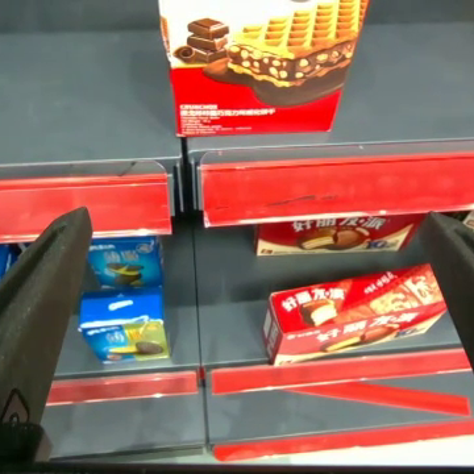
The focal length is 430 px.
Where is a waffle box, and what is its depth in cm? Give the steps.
Position in the image: (261, 54)
Edges: (171, 68), (346, 68)
Size in pixels = 346 − 171 = 175 px
Real size ≈ 9.3 cm
Distance = focal length × real size / size in pixels = 430 × 9.3 / 175 = 22.9 cm
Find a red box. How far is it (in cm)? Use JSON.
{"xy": [328, 317], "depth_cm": 51.1}
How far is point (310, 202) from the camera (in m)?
0.27
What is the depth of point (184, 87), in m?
0.23
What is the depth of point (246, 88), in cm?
23.2
